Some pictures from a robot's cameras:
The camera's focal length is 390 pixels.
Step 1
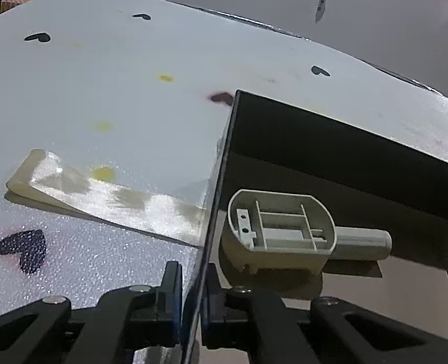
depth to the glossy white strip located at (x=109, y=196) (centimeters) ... 23.5
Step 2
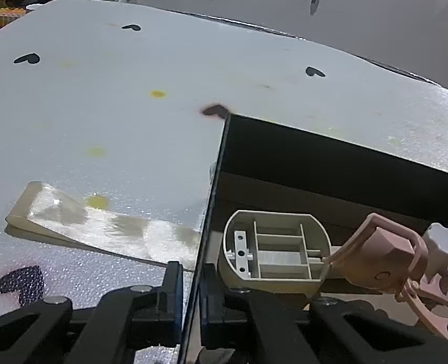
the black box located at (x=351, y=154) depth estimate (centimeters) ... 24.1
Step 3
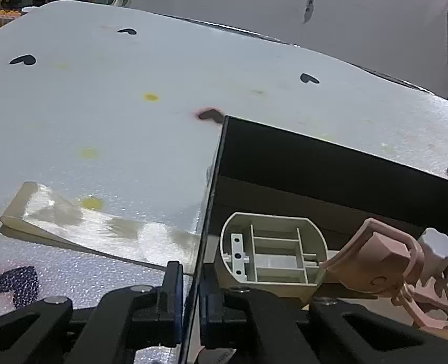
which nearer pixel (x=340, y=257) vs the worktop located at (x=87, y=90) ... pixel (x=340, y=257)
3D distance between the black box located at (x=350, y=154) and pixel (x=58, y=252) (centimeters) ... 18.8
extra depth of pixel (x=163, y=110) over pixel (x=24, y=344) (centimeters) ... 28.8
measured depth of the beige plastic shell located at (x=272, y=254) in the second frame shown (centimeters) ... 22.6
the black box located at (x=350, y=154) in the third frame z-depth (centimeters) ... 24.1
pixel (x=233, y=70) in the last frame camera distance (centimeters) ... 46.9
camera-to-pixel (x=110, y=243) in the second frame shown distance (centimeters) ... 22.6
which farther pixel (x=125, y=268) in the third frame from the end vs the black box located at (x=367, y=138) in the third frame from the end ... black box located at (x=367, y=138) in the third frame from the end
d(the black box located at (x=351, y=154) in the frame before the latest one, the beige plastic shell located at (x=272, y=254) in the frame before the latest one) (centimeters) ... 8.1
